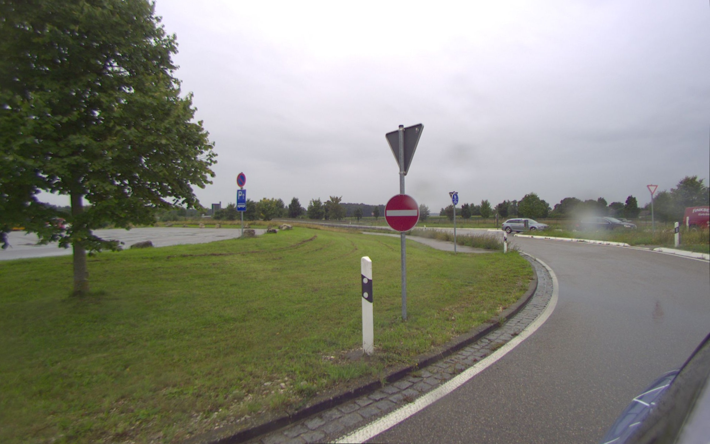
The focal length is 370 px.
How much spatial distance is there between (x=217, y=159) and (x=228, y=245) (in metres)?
6.26

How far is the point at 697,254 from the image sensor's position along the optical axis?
13904 mm

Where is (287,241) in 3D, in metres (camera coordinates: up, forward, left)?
(-0.98, 15.74, 2.67)

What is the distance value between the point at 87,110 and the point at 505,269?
451 inches

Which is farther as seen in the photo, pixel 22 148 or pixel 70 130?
pixel 70 130

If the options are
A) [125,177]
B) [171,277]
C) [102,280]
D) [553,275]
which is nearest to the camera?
[125,177]

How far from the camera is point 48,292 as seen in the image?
6610 millimetres

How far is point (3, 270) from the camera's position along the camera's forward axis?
758 cm

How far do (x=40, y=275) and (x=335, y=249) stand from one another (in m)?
9.82

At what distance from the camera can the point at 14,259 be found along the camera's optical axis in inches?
337

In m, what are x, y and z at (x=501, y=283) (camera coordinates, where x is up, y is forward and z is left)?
(-1.58, 9.20, -3.79)

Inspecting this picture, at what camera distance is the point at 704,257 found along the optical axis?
13161 millimetres

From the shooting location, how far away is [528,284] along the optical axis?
8991 mm

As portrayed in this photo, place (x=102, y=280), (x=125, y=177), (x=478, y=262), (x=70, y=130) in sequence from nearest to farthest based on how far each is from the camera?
(x=70, y=130), (x=125, y=177), (x=102, y=280), (x=478, y=262)

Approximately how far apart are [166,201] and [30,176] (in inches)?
82.6

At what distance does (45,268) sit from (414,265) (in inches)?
387

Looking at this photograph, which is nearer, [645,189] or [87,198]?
[87,198]

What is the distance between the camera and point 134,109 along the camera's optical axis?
5005mm

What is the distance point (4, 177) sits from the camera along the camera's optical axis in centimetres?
425

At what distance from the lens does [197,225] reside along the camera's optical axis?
5840cm

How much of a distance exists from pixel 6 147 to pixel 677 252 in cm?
2044

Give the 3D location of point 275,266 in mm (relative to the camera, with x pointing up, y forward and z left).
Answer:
(-1343, 10578, 2159)

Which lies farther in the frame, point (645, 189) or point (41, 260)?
point (645, 189)
